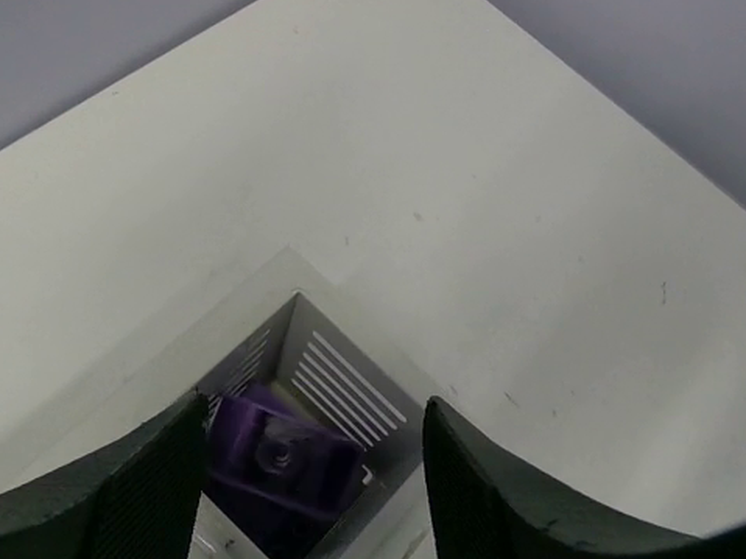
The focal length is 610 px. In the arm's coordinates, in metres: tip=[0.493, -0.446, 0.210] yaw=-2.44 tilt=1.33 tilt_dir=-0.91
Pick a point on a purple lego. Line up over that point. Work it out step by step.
Purple lego: at (285, 450)
Going straight down, the gripper lands at: (276, 484)
Offset right in the picture ≈ 0.003 m
Offset up in the picture ≈ 0.013 m
Picture right, in the arm's axes = (cos(yaw), sin(yaw)) = (cos(-2.44), sin(-2.44)) = (-0.764, -0.645)
Picture up, in the arm's axes = (-sin(yaw), cos(yaw)) = (0.645, -0.764)
Move = offset right × picture right + offset up × picture up = 0.003 × (-0.764, -0.645) + 0.013 × (0.645, -0.764) = (0.006, -0.012) m
Goal = tip + move = (0.493, -0.446) + (0.006, -0.012) = (0.499, -0.458) m
Length of the move = √(0.006² + (-0.012)²) = 0.013 m
Lined up before moving (within 0.02 m)? 0.013 < 0.02, so yes
